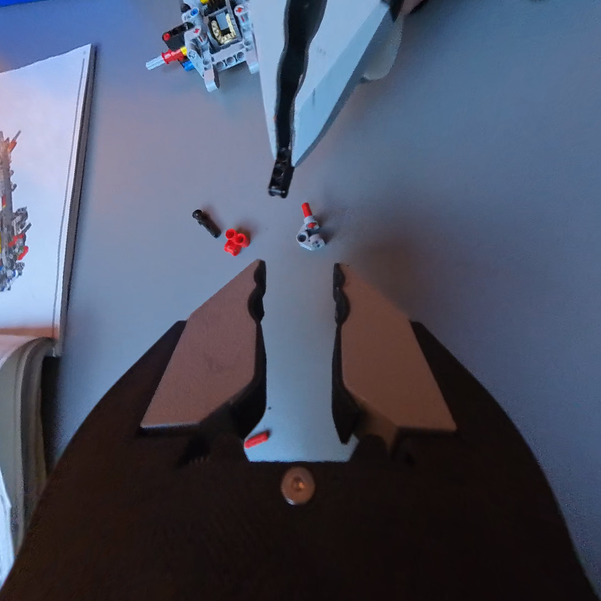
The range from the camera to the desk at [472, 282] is 15.2 centimetres.
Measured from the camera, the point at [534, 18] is 15.4 centimetres away.
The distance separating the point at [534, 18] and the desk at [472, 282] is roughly 15.8 centimetres.
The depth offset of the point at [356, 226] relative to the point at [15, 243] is -6.6 centimetres.
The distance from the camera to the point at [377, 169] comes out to 17.0 centimetres.
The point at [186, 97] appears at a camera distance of 21.3 centimetres.
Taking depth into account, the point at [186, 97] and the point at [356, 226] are 17.3 centimetres apart.
